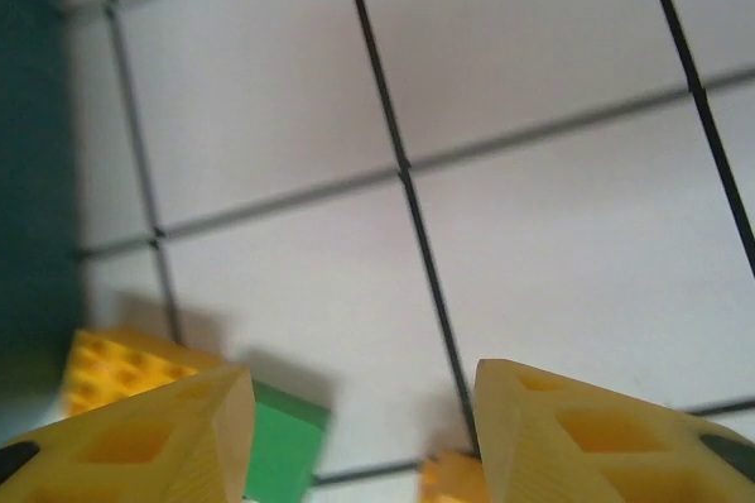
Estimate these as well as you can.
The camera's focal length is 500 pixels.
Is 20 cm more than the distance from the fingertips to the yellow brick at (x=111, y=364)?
yes
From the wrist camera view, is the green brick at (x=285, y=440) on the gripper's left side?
yes
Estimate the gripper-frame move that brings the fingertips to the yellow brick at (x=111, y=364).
8.5 cm left, 5.4 cm down and 6.1 cm forward
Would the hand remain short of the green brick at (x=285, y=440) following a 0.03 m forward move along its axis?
yes
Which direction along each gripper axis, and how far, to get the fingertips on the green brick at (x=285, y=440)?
2.4 cm left, 7.1 cm down and 4.4 cm forward
